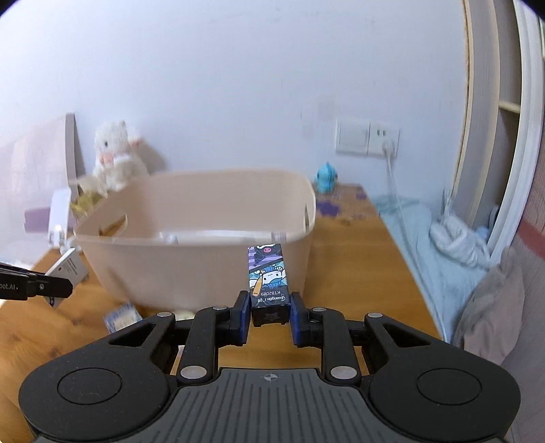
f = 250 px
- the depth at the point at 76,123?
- 58.3 cm
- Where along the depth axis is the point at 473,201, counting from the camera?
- 62.1 cm
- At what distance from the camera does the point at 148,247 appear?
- 22.5 cm
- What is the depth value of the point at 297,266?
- 25.1 cm
